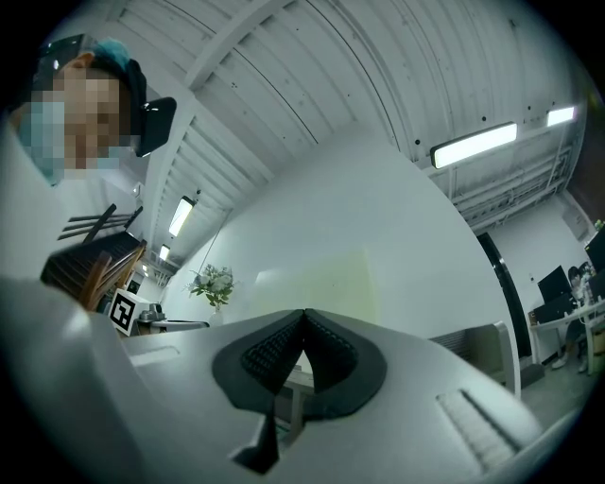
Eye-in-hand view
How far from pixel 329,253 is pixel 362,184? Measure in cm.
31.1
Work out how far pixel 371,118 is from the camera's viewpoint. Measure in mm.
1002
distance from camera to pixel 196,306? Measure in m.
0.953
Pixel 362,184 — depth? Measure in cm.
51.6
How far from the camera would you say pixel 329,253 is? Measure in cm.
43.4
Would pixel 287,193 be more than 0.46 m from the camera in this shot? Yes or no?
Yes
